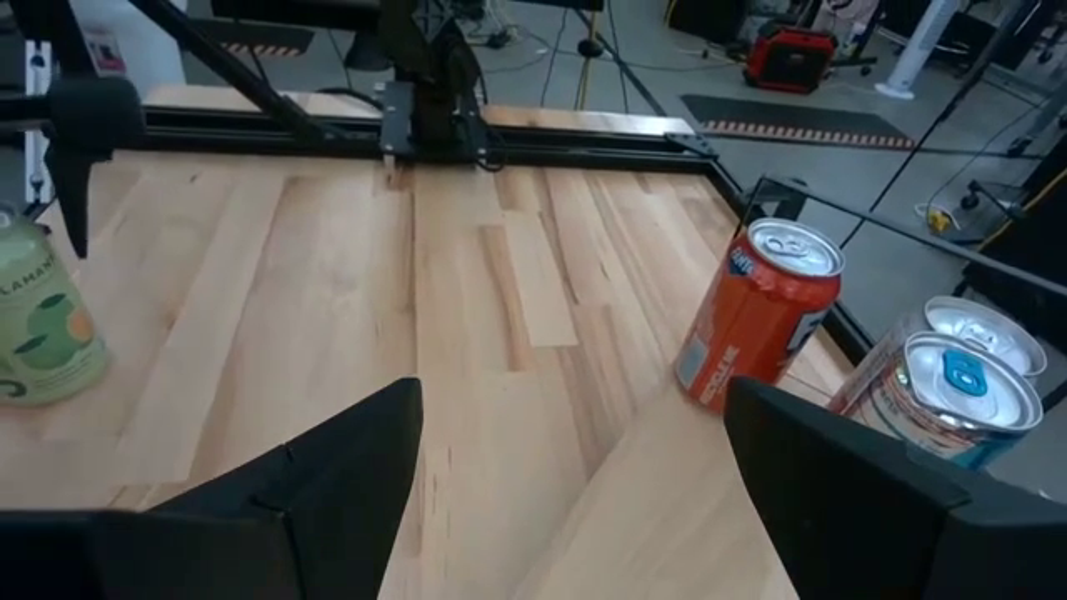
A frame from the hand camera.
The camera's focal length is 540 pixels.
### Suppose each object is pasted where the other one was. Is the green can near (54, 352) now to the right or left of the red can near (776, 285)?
Right

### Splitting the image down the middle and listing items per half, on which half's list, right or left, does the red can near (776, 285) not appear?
Left

